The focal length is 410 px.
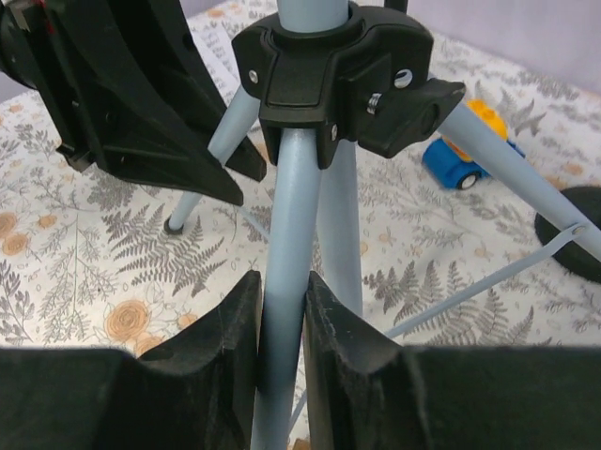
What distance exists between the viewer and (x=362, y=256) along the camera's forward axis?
389 millimetres

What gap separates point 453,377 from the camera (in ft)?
0.108

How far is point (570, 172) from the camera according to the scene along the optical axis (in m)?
0.442

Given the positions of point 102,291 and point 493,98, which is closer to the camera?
point 102,291

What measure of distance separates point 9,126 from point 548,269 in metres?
0.686

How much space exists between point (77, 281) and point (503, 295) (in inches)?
15.58

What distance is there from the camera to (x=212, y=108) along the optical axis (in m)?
0.216

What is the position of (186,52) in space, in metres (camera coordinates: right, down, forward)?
(-0.059, -0.089, 0.207)

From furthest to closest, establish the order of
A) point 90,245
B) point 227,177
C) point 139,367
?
point 90,245 > point 227,177 > point 139,367

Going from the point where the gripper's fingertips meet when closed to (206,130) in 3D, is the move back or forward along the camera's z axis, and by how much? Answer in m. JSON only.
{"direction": "forward", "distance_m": 0.077}

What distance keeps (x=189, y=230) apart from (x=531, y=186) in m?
0.319

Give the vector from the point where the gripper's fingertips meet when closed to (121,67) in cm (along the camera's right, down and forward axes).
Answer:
(-7.2, -9.0, 2.7)

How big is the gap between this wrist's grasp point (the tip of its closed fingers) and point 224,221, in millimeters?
286

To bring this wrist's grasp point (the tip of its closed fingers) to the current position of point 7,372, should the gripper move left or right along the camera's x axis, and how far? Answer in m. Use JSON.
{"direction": "left", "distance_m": 0.017}

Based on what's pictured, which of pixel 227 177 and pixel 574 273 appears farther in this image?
pixel 574 273

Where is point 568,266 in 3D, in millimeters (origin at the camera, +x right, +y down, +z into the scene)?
(237, 37, 366)

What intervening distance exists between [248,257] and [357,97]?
0.284m

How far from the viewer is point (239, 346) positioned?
3.11 inches

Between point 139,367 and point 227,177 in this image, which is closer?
point 139,367

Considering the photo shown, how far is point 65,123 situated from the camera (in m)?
0.204

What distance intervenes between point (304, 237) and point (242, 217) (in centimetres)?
31.0

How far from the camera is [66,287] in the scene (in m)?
0.383

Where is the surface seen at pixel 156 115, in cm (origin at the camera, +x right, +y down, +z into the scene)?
(-6.8, -5.1, 18.8)

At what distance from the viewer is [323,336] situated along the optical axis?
87 mm

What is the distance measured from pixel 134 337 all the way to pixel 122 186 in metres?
0.198

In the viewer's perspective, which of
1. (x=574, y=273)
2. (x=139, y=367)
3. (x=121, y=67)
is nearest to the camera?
(x=139, y=367)

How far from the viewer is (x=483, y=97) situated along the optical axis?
528 mm
